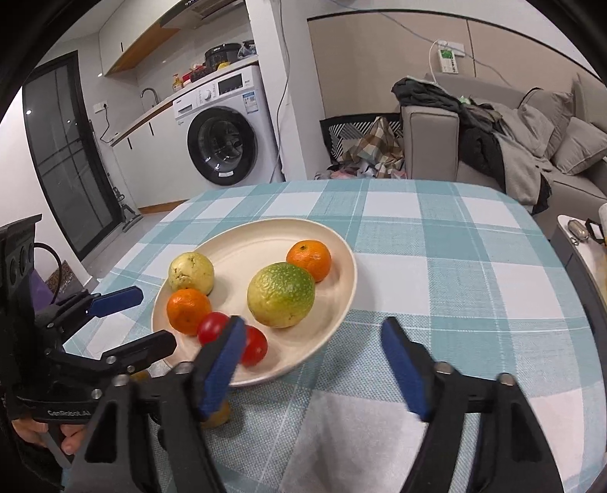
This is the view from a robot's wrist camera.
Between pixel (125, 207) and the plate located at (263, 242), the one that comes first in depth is the plate located at (263, 242).
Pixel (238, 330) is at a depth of 10.0 cm.
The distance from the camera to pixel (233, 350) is 9.0 cm.
